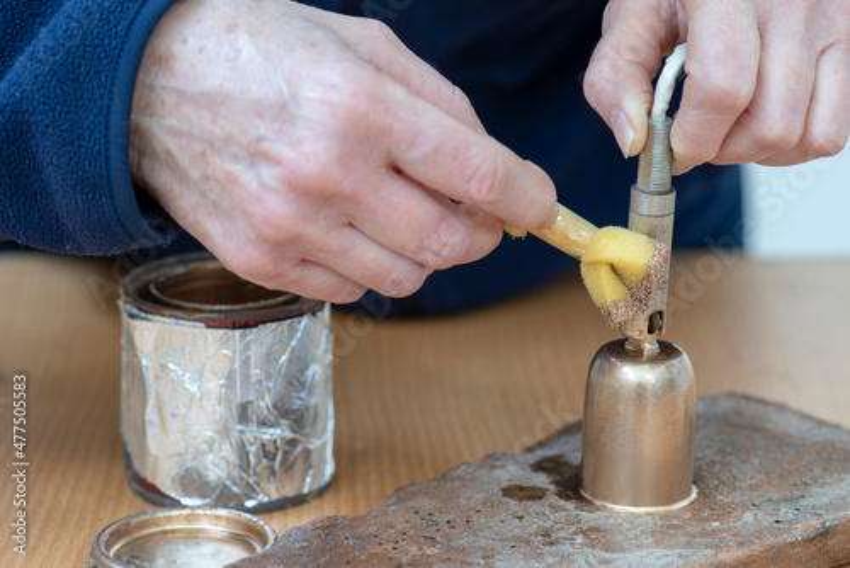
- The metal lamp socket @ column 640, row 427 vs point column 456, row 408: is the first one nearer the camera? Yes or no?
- Yes
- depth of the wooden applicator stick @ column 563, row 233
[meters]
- Approximately 0.572 meters
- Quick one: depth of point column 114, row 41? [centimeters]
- Approximately 52.4 centimeters
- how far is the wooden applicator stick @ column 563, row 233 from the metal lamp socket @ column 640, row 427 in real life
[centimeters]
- Approximately 7.3 centimeters
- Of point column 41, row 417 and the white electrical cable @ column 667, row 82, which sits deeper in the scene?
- Point column 41, row 417
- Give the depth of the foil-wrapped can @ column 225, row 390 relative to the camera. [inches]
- Approximately 23.4 inches
